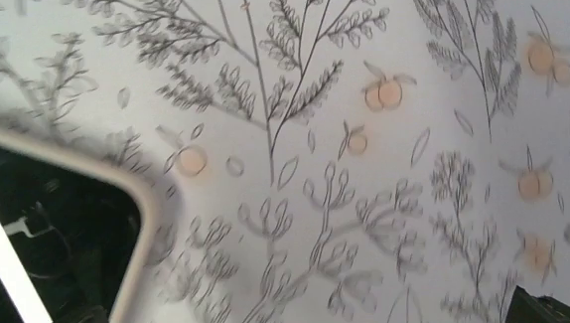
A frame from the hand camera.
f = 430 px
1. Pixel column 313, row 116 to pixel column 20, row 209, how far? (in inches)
3.6 inches
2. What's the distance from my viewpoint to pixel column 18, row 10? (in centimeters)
12.8 centimeters
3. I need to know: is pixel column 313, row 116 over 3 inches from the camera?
yes
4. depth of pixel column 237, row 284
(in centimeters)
14.3 centimeters
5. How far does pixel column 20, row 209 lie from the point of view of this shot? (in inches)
4.9 inches
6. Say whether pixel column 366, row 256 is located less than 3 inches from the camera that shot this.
no
